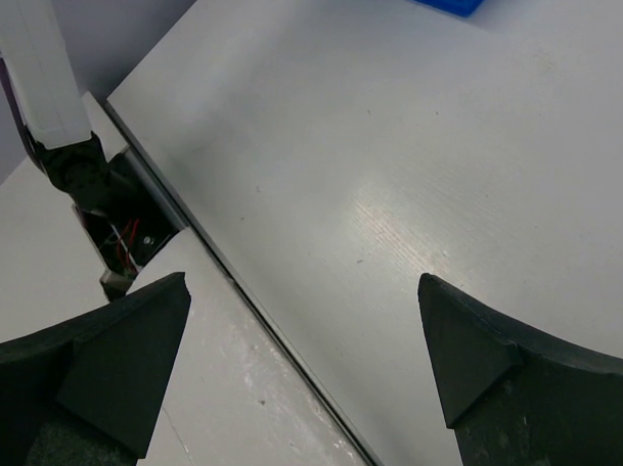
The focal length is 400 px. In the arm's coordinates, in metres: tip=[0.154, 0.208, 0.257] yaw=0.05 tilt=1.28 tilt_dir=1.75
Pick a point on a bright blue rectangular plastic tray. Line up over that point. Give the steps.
Bright blue rectangular plastic tray: at (450, 4)
Spot straight below the gripper: (423, 347)
Offset right in the image ≈ 0.069 m
Offset up in the image ≈ 0.371 m
Image right, in the arm's axes = (cos(yaw), sin(yaw)) = (cos(0.05), sin(0.05)) = (0.999, 0.050)
Image up, in the arm's axes = (-sin(yaw), cos(yaw)) = (-0.050, 0.999)
Move = offset right · image right + offset up · image up = 0.069 · (0.999, 0.050) + 0.371 · (-0.050, 0.999) = (0.050, 0.374) m
Target = tip + move = (0.154, 0.208) + (0.050, 0.374) = (0.204, 0.582) m
Distance to move = √(0.050² + 0.374²) = 0.377 m
Already lined up (within 0.02 m)? 0.377 ≥ 0.02, so no
